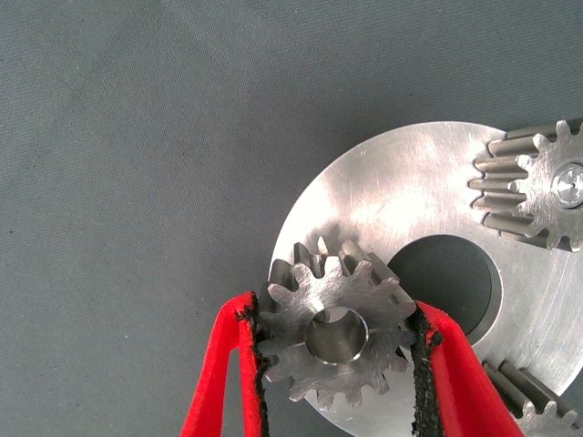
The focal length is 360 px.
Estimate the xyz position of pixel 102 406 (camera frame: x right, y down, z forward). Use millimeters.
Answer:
(-82, 78, 147)

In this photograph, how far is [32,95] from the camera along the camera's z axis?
0.430 ft

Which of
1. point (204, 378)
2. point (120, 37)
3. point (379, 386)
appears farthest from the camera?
point (120, 37)

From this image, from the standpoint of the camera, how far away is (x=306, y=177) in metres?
0.137

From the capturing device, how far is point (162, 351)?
0.145 metres

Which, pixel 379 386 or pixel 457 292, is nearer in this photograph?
pixel 379 386

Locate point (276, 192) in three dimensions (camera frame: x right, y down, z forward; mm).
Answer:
(-8, -11, 138)

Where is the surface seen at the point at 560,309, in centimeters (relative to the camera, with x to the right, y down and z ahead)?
(10.4, 3.5, 13.9)

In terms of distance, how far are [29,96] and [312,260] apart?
125 millimetres

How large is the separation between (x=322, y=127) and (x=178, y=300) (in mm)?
89

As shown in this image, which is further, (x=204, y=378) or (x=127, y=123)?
(x=127, y=123)

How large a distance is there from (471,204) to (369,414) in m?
0.094

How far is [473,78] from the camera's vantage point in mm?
134

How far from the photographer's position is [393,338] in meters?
0.087

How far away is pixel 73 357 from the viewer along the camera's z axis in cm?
14.4

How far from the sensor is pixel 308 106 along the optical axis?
13.4cm

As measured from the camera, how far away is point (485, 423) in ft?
0.203

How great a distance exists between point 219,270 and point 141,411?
0.070 metres

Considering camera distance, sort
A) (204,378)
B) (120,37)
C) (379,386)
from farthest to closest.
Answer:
(120,37) > (379,386) > (204,378)

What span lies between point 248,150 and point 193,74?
0.035 m

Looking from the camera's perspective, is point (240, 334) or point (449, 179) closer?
point (240, 334)

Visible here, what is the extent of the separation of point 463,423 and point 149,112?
136 mm

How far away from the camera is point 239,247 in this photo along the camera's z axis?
14.0 centimetres
